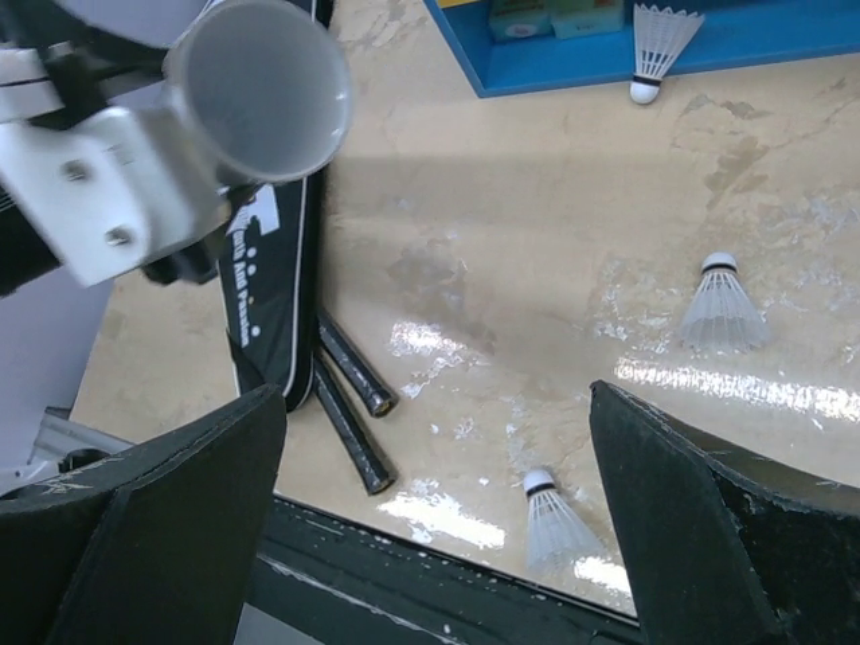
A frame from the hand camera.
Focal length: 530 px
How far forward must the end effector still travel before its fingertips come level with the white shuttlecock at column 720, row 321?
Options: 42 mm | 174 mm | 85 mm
174 mm
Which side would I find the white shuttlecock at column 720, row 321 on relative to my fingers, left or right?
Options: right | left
right
